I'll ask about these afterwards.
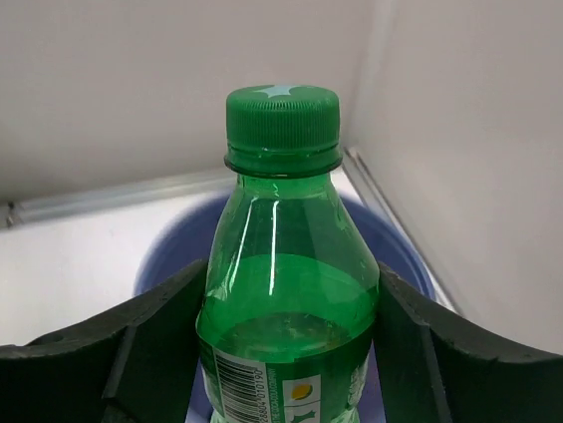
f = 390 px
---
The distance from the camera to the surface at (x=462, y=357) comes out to 0.059m.
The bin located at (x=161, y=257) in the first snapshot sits 0.336m from the camera.
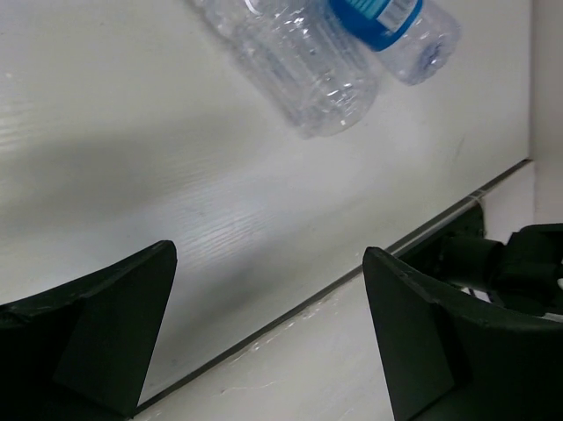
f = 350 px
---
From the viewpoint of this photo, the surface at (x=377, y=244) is 0.366m away.
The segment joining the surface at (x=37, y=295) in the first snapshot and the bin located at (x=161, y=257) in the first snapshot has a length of 0.372m.
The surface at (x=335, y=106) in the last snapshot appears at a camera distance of 0.306m.
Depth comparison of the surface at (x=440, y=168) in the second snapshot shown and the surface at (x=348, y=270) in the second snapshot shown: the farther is the surface at (x=440, y=168) in the second snapshot shown.
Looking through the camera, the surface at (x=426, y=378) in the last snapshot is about 0.085m away.
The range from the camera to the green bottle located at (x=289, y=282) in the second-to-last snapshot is 0.105m.
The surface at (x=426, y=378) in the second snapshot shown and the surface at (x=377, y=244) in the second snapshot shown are 0.290m apart.
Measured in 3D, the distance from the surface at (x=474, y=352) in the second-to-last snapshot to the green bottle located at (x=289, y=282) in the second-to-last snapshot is 0.052m.
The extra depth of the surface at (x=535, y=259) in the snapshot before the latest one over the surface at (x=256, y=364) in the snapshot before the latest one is 0.356m.
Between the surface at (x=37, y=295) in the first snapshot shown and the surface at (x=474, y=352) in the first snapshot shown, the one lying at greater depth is the surface at (x=37, y=295) in the first snapshot shown.
